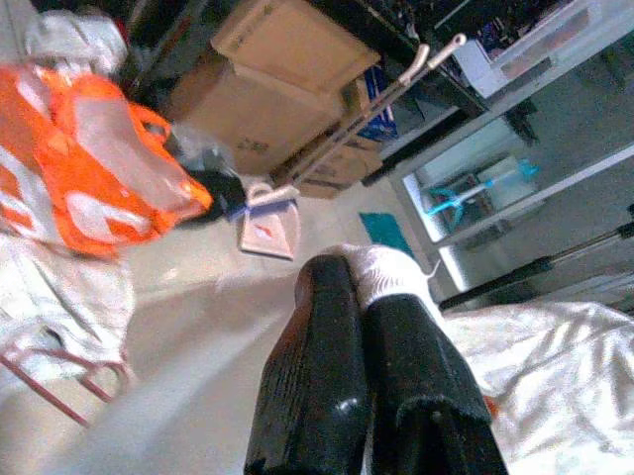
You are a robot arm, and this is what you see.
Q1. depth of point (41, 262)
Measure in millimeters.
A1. Its depth is about 764 mm.

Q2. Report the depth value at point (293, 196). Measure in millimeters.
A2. 1321 mm.

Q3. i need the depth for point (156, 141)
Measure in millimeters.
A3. About 758 mm.

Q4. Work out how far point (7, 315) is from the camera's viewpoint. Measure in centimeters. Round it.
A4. Approximately 71 cm.

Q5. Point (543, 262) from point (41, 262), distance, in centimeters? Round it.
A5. approx 97 cm

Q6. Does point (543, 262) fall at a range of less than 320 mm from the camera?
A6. No

